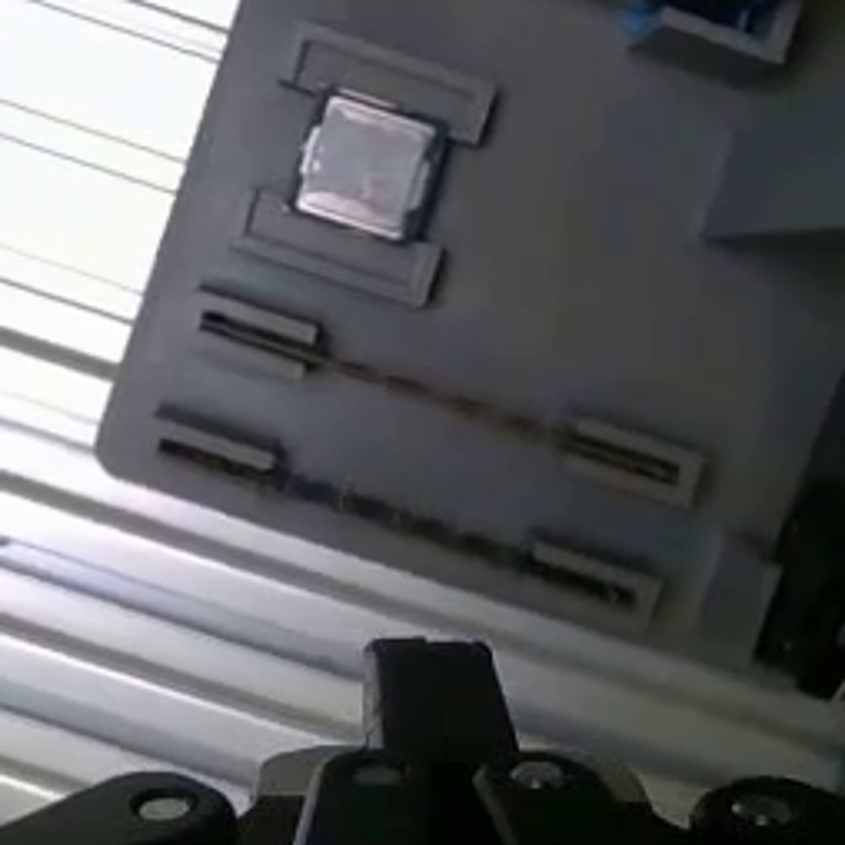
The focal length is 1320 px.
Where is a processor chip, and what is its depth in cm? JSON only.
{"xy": [367, 174], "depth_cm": 35.6}
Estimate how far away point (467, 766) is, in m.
0.129
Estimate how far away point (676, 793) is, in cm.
38.4
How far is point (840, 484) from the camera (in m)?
0.325
